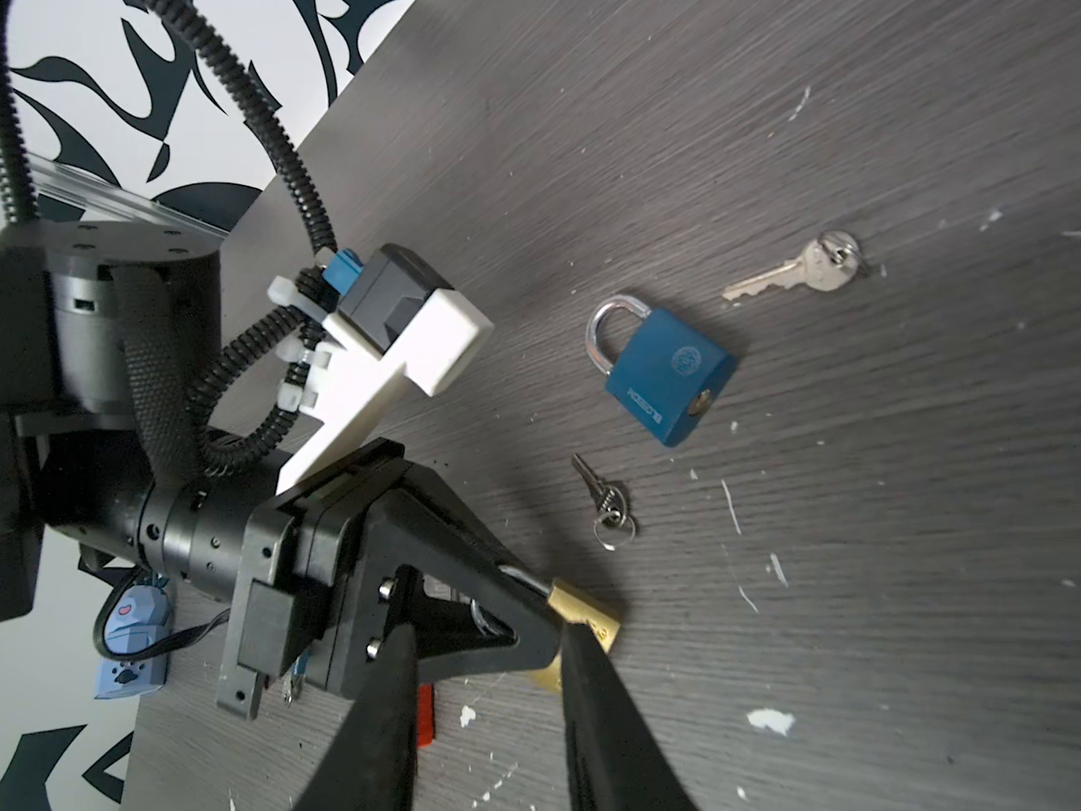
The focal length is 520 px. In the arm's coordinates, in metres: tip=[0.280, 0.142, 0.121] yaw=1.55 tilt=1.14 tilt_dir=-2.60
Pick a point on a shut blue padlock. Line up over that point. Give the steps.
Shut blue padlock: at (667, 373)
Where the gripper would land: (754, 627)
Offset right in the image: about -0.008 m
Offset up in the image: about 0.077 m
Image right, in the arm's axes = (cos(yaw), sin(yaw)) = (cos(1.55), sin(1.55)) = (0.021, 1.000)
Image up, in the arm's axes = (-sin(yaw), cos(yaw)) = (-1.000, 0.021)
Move = offset right * image right + offset up * image up = -0.008 * (0.021, 1.000) + 0.077 * (-1.000, 0.021) = (-0.077, -0.006) m
Target = tip + move = (0.280, 0.142) + (-0.077, -0.006) = (0.203, 0.136) m
Distance to move = sqrt((-0.077)^2 + (-0.006)^2) = 0.077 m
Already lined up (within 0.02 m)? 0.077 >= 0.02, so no
